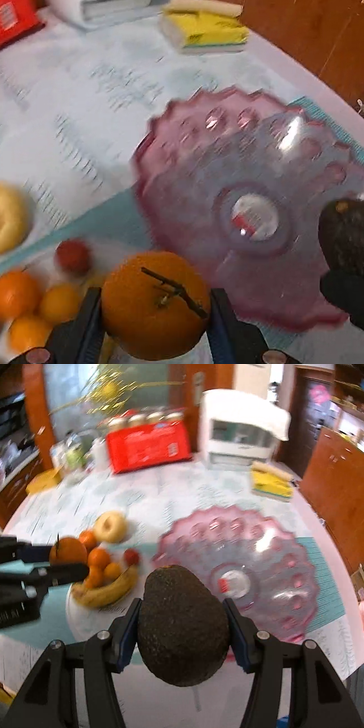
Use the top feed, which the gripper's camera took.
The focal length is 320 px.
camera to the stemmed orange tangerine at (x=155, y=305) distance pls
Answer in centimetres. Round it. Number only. 10
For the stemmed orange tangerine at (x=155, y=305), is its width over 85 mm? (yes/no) no
